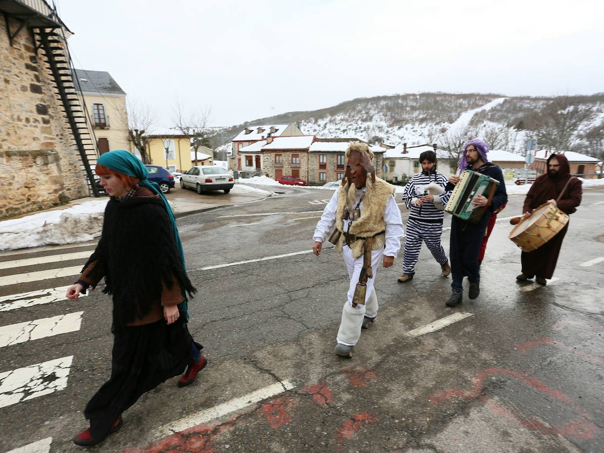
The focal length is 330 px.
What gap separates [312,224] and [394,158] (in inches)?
1952

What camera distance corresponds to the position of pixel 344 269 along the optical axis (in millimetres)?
5619

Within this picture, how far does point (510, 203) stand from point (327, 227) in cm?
1283

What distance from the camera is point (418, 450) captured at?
2.18 metres

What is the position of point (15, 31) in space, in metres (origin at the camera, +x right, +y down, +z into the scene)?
(-9.33, -6.33, 10.59)

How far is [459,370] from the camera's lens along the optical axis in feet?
9.80

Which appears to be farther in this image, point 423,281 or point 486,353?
point 423,281

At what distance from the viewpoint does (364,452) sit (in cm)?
216

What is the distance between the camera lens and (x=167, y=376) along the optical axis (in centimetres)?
246

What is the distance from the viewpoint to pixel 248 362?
122 inches

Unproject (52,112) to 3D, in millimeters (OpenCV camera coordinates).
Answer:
(-9362, -4272, 12245)

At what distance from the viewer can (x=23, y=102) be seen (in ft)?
35.3

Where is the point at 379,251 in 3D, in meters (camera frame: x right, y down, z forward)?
(0.72, 0.23, 3.15)

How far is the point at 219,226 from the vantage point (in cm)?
966

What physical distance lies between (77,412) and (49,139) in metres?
12.8

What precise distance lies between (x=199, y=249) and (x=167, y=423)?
4.98 meters

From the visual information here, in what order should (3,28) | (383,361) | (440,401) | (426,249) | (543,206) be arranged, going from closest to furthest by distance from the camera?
(440,401) → (383,361) → (543,206) → (426,249) → (3,28)

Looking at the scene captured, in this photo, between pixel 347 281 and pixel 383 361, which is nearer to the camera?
pixel 383 361

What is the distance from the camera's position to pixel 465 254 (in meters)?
4.28

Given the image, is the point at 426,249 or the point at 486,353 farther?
the point at 426,249

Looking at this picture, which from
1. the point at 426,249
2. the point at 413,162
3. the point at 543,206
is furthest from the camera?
the point at 413,162

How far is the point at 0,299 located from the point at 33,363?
2.27 metres

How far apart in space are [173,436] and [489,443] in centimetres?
211
